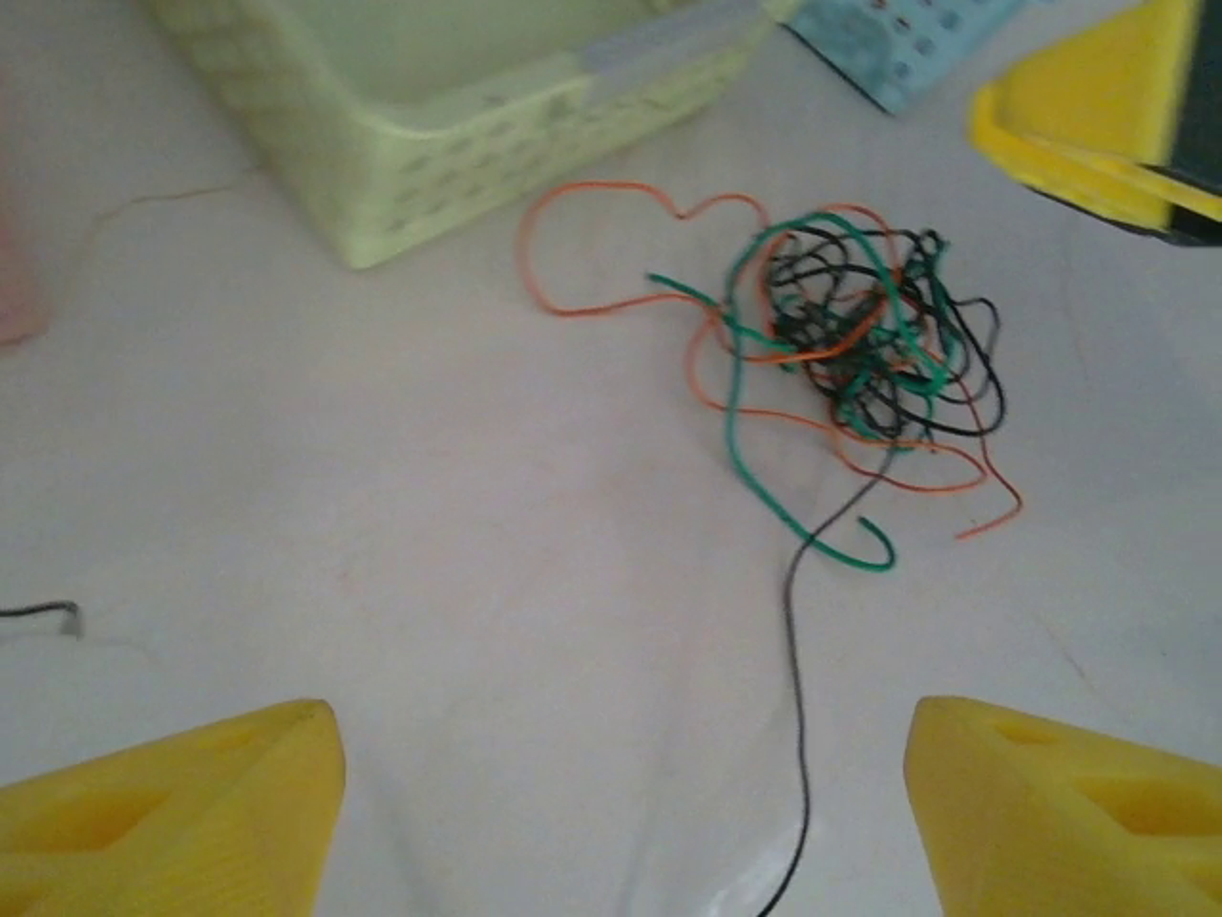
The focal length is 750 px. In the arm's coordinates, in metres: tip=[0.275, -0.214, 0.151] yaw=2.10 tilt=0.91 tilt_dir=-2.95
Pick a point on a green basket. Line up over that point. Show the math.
Green basket: at (405, 115)
Where the gripper would land: (434, 756)
Offset right in the picture ≈ -0.033 m
Offset up in the picture ≈ 0.135 m
Picture right, in the arm's axes = (cos(yaw), sin(yaw)) = (cos(2.10), sin(2.10)) = (-0.505, 0.863)
Picture up, in the arm's axes = (-sin(yaw), cos(yaw)) = (-0.863, -0.505)
Move = offset right × picture right + offset up × picture up = -0.033 × (-0.505, 0.863) + 0.135 × (-0.863, -0.505) = (-0.100, -0.097) m
Target = tip + move = (0.275, -0.214) + (-0.100, -0.097) = (0.175, -0.311) m
Length of the move = √((-0.100)² + (-0.097)²) = 0.139 m
Lined up before the move (within 0.02 m)? 0.139 ≥ 0.02, so no
